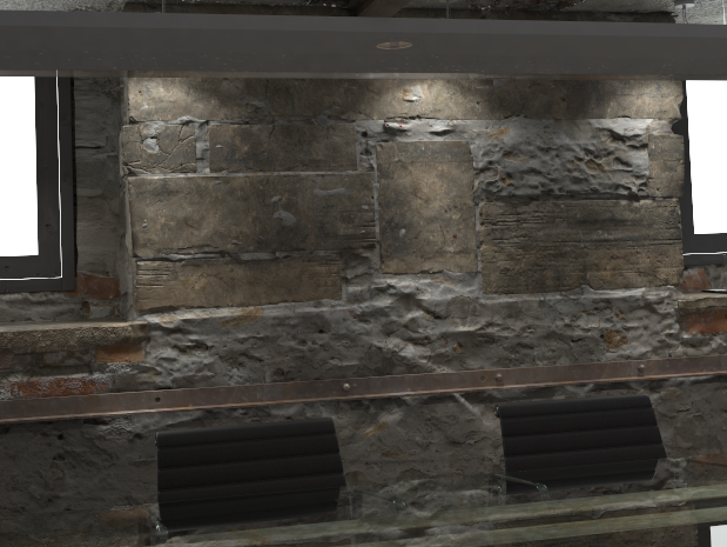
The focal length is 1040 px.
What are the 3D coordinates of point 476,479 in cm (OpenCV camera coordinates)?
(27, 50, 259)

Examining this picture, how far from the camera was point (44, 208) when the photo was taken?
12.2ft

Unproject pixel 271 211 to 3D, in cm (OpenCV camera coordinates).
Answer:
(-31, -21, 356)

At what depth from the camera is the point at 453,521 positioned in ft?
7.19

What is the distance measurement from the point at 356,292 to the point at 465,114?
0.76 m

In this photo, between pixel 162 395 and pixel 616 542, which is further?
pixel 162 395

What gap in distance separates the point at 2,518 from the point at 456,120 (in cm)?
212

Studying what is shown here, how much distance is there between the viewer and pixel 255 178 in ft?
11.6

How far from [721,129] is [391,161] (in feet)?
5.42

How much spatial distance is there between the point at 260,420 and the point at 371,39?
181 centimetres

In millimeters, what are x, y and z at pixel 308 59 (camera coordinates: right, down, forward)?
(-109, -422, 2034)

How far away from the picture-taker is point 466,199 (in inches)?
148

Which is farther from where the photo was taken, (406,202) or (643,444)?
(406,202)

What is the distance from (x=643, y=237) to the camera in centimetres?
393

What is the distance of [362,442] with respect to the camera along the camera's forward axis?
3653 mm

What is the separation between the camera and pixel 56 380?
3356 millimetres

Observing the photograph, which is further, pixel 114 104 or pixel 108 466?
pixel 114 104

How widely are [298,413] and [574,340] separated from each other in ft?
3.45

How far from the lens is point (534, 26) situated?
2161mm

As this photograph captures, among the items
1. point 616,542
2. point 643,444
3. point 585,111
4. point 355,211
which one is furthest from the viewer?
point 585,111

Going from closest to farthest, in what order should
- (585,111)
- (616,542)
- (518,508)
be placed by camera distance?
(616,542) → (518,508) → (585,111)

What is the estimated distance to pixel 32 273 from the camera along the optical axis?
370cm

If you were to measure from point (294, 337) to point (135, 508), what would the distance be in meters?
1.26
